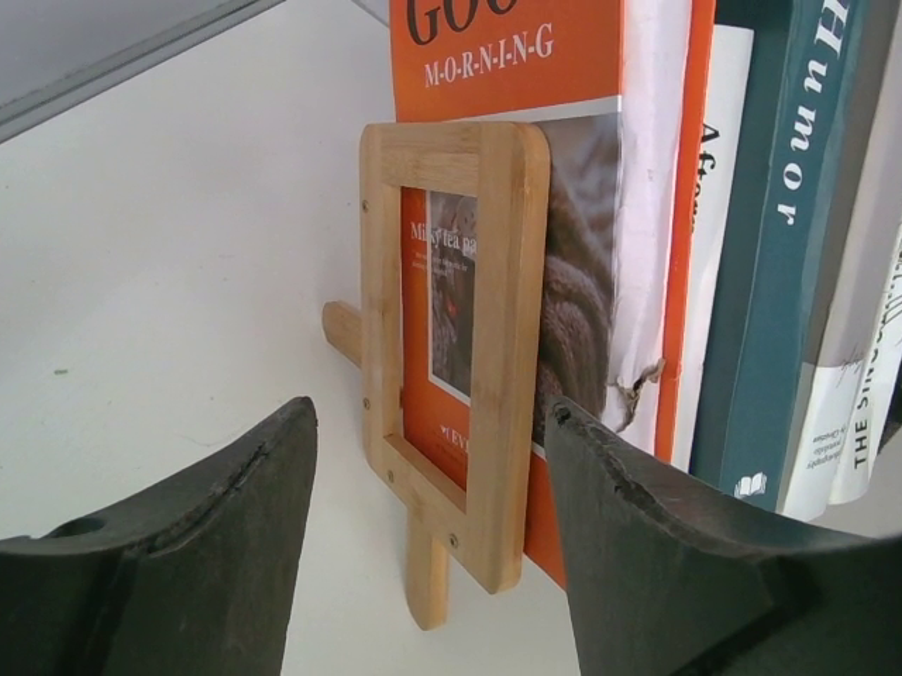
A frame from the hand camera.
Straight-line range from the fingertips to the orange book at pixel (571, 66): 124 millimetres.
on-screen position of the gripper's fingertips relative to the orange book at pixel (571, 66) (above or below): Below.
